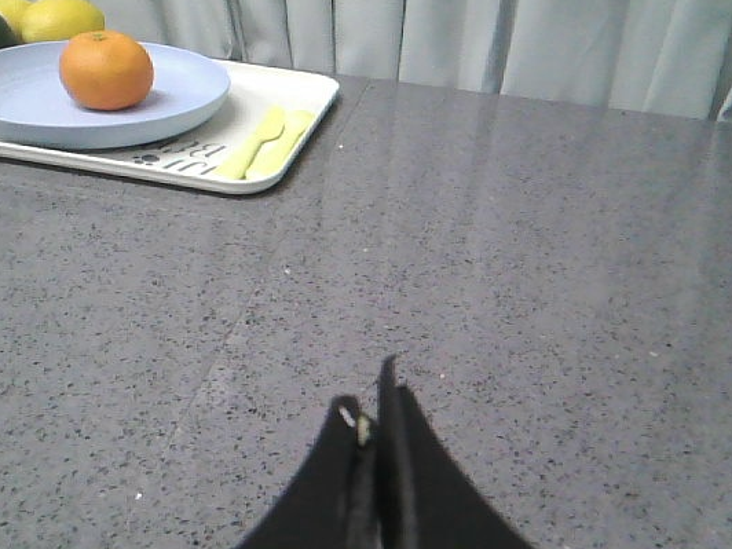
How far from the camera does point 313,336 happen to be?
362 millimetres

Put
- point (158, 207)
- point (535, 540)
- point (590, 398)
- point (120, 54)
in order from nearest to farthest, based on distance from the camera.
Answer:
point (535, 540) → point (590, 398) → point (158, 207) → point (120, 54)

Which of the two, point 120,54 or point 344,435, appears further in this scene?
point 120,54

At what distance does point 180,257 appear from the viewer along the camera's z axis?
1.348 ft

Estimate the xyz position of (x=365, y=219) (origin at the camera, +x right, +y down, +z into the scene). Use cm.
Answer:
(0.0, -3.9, 47.5)

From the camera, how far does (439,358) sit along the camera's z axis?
35.6cm

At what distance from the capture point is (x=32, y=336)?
0.344m

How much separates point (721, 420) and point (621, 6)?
489 mm

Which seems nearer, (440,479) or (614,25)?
(440,479)

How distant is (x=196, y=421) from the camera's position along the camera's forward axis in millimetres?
307

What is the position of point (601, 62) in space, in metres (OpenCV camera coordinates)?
(0.245, -0.220, 0.706)

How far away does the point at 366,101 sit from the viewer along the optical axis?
26.76 inches

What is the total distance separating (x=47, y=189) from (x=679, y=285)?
42.7 centimetres

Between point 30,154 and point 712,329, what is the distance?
1.535 feet

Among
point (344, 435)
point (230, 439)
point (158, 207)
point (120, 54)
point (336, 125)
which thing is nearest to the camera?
point (344, 435)

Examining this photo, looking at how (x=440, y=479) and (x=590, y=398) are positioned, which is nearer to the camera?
(x=440, y=479)

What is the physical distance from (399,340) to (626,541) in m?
0.144

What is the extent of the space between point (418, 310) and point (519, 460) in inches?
4.44

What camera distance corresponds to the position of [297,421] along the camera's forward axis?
31.1 centimetres

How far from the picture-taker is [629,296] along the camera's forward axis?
0.421 metres

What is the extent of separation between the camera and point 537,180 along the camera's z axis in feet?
1.809

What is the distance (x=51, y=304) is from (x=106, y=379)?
0.070 m

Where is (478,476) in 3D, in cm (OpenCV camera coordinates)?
(4.8, 8.7, 29.4)
